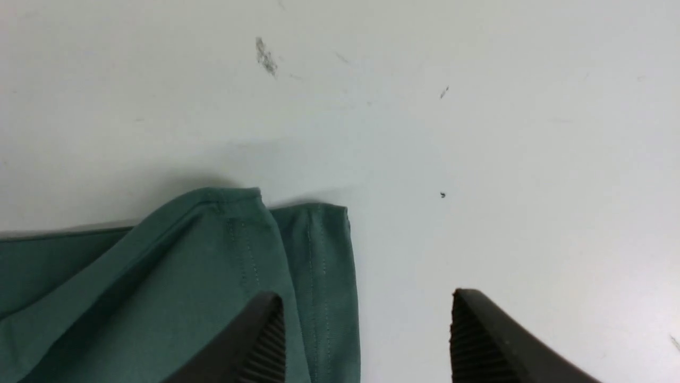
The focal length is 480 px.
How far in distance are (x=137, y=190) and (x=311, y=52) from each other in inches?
4.35

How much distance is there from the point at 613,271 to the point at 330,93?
157 mm

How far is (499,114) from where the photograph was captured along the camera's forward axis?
233 mm

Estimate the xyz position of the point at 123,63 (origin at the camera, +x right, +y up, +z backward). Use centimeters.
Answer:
(-11.6, 7.0, -24.7)

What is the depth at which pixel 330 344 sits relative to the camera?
0.223 metres

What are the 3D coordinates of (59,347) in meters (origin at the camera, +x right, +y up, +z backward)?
(-0.140, -0.071, -0.232)

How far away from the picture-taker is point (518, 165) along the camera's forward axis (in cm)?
23.0

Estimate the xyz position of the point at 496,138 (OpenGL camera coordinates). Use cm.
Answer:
(7.0, 3.0, -23.2)

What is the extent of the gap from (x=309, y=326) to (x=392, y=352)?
0.041 m

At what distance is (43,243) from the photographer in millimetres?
239

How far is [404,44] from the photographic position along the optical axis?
9.38 inches

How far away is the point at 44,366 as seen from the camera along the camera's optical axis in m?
0.232

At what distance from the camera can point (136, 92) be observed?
0.245 meters

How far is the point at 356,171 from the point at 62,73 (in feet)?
0.523

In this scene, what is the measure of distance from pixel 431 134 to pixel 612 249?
0.325 feet

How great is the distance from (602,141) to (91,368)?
264 mm

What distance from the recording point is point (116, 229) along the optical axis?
24.0 centimetres

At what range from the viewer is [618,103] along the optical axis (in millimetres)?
229
